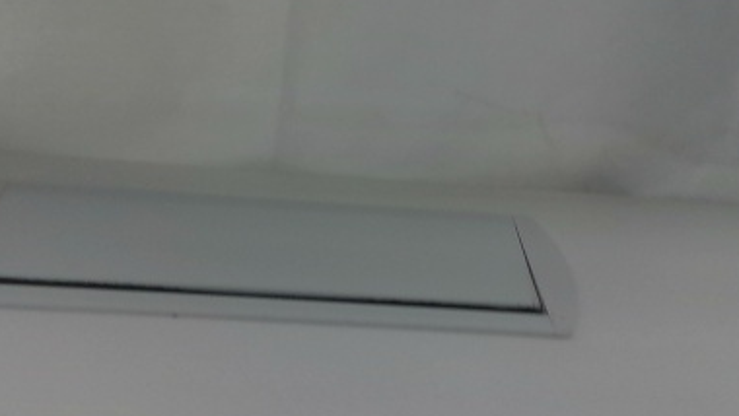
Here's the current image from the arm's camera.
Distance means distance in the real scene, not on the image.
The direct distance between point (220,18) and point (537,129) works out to 8 in.
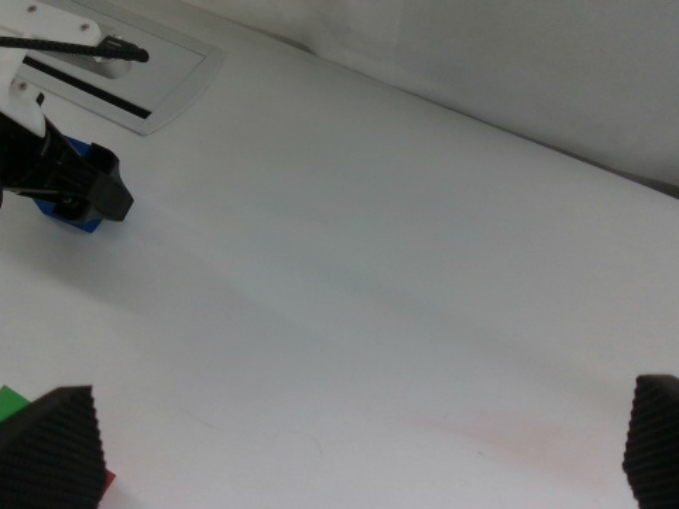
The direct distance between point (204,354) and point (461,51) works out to 13 in.
